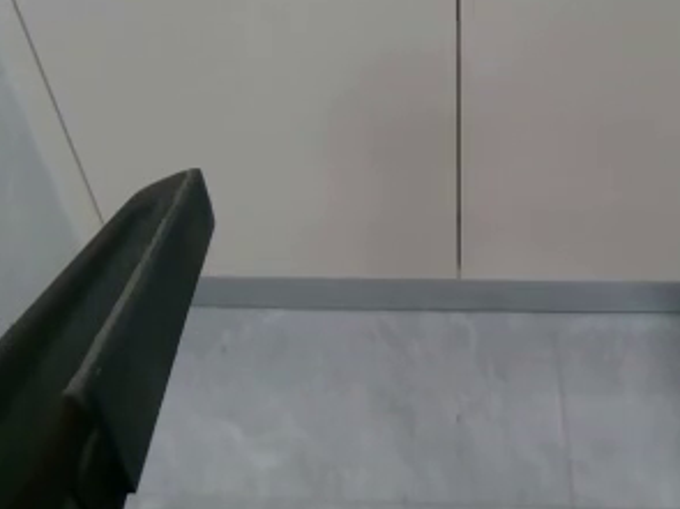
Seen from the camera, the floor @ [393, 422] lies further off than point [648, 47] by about 9.8 in.
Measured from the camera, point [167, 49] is 29.3 in away.
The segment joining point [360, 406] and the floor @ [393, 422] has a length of 1.9 in.
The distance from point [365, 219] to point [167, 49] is 11.0 in.
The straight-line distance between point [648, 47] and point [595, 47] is 2.0 in.
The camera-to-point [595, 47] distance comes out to 26.6 in.
